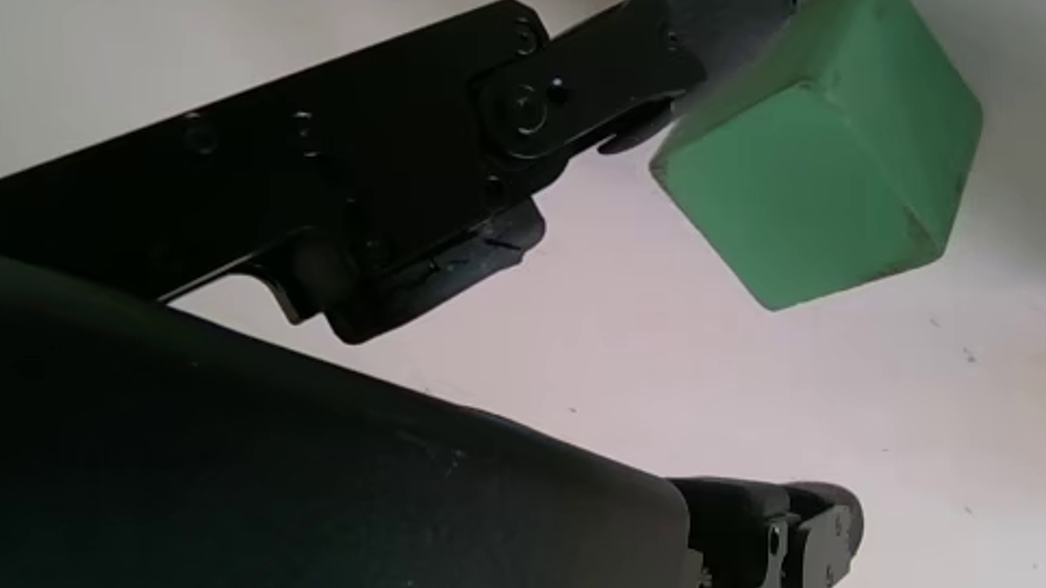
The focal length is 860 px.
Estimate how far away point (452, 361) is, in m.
0.40
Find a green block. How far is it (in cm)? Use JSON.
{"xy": [817, 155], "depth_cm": 16.6}
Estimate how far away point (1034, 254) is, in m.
0.21
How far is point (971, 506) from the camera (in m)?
0.29
